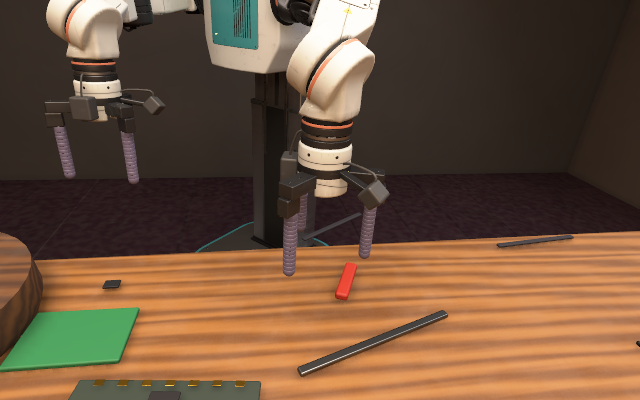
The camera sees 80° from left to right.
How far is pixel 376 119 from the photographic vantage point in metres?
2.95

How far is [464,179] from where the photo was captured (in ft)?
10.48

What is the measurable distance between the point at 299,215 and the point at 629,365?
1.700 feet

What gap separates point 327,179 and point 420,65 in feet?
8.70

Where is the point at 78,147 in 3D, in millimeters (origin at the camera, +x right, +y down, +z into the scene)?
(-1679, -365, 2653)

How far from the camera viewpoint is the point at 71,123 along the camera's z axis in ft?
8.45

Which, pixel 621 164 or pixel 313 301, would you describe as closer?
pixel 313 301

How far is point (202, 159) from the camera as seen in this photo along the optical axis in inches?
112.08

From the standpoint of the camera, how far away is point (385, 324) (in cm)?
58.5

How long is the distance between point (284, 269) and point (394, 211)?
217.1 centimetres

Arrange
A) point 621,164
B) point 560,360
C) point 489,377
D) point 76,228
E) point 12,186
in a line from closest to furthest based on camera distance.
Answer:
point 489,377 → point 560,360 → point 76,228 → point 12,186 → point 621,164

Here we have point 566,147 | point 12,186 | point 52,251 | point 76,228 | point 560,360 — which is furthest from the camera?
point 566,147

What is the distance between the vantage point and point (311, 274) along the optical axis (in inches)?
27.00

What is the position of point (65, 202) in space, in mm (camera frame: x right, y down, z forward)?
(-1621, 16, 2430)

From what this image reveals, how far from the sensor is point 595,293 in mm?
686

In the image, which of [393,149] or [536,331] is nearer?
[536,331]

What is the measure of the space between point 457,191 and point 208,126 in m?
1.94

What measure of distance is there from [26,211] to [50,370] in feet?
7.62

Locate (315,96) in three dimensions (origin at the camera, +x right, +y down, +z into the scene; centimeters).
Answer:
(-0.5, -11.4, 42.1)

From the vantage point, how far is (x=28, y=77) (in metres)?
2.41

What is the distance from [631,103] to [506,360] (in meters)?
3.31

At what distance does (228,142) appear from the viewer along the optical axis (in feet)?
9.27

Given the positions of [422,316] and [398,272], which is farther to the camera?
[398,272]
